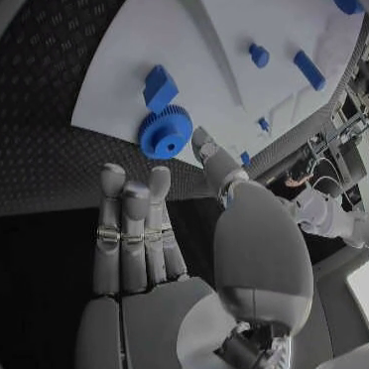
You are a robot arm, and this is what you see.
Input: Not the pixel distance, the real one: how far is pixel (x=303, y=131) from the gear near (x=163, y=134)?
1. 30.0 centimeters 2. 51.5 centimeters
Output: 2
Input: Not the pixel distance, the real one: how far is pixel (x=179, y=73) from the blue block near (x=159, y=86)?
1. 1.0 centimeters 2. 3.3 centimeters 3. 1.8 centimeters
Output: 2
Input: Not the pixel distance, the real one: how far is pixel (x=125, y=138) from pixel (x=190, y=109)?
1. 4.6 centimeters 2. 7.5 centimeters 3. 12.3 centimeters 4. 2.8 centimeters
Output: 2
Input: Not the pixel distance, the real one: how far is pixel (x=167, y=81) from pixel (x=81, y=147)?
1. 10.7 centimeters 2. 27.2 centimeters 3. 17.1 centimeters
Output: 1
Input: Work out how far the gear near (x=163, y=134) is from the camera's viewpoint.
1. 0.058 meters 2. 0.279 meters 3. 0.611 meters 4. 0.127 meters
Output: 4
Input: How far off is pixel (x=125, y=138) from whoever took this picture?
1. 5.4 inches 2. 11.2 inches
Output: 1
